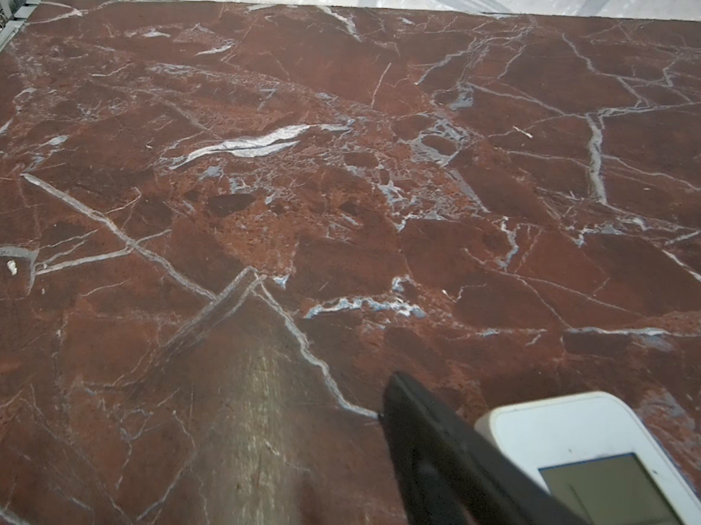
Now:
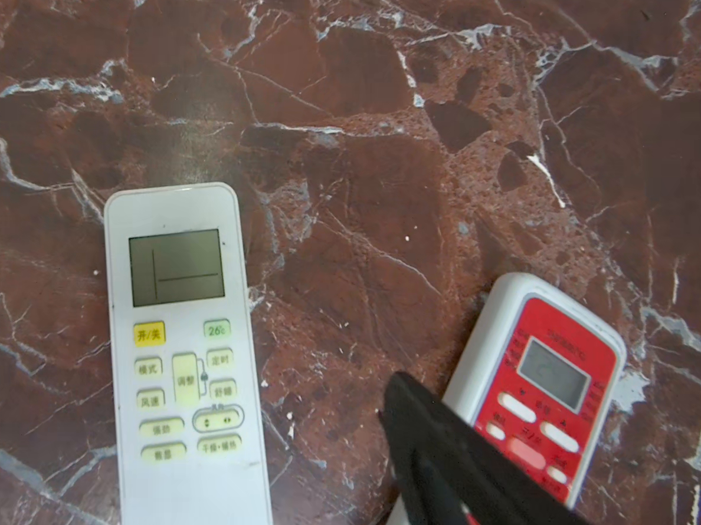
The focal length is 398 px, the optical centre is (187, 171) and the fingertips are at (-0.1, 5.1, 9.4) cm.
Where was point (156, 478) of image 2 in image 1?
out of view
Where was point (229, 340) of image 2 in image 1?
out of view
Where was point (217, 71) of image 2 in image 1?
[501, 279]
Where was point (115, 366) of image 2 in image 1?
out of view
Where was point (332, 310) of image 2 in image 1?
out of view
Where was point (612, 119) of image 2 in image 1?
out of view
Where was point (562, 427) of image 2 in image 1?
out of view
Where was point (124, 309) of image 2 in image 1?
out of view
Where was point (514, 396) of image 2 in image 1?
out of view
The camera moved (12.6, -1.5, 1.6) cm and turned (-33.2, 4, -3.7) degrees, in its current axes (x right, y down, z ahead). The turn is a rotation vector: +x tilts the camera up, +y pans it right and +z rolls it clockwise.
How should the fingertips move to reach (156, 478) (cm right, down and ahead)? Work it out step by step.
Same point in image 1: out of view, so can't triangulate
Depth by eye: about 14.3 cm
Right of the camera: about -1.1 cm
Down from the camera: about 10.4 cm
Offset = (right, down, depth) - fingertips = (-1.1, 10.4, 14.3) - (-0.1, 5.1, 9.4) = (-1.0, 5.3, 4.9) cm
If I closed now, would that point be between the fingertips? no
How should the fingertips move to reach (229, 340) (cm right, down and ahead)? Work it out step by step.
Same point in image 1: out of view, so can't triangulate
Depth by eye: about 15.3 cm
Right of the camera: about 1.6 cm
Down from the camera: about 6.1 cm
Offset = (right, down, depth) - fingertips = (1.6, 6.1, 15.3) - (-0.1, 5.1, 9.4) = (1.7, 1.0, 5.9) cm
If I closed now, would that point be between the fingertips? no
